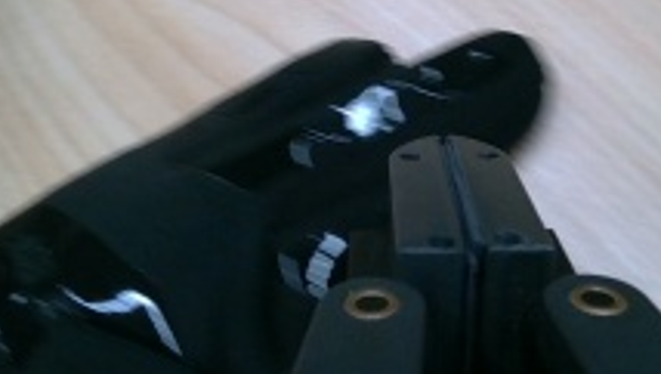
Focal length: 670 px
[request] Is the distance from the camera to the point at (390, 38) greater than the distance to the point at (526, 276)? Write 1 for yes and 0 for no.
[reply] 1
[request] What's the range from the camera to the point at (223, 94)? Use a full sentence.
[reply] The point at (223, 94) has a depth from the camera of 161 millimetres.
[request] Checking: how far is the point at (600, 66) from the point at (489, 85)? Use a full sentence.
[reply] The point at (600, 66) and the point at (489, 85) are 29 millimetres apart.
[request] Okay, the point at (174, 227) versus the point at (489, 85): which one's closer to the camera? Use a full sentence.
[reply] In this photo, of the point at (174, 227) and the point at (489, 85), the one closer to the camera is the point at (174, 227).
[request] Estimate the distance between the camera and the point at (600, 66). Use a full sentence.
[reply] By my estimate, the point at (600, 66) is 155 millimetres from the camera.
